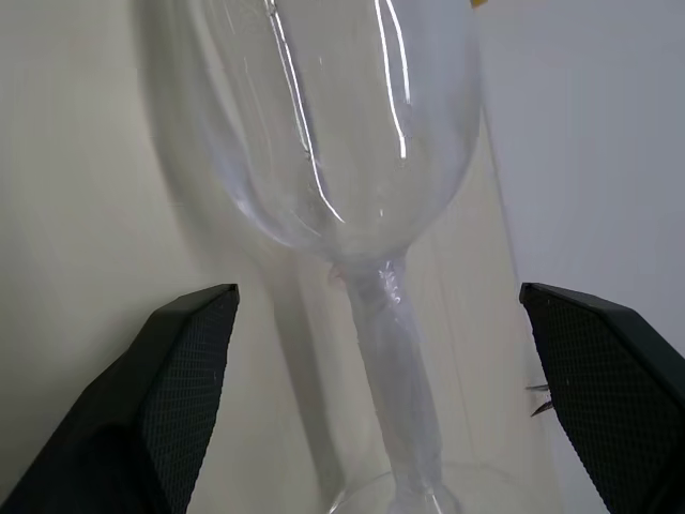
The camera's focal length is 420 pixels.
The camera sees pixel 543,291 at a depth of 9.4cm.
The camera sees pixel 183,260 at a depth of 11.8cm.
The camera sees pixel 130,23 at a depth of 11.5cm.
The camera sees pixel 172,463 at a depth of 6.6cm.
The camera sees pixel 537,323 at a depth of 9.6cm.
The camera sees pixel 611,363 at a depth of 7.0cm.
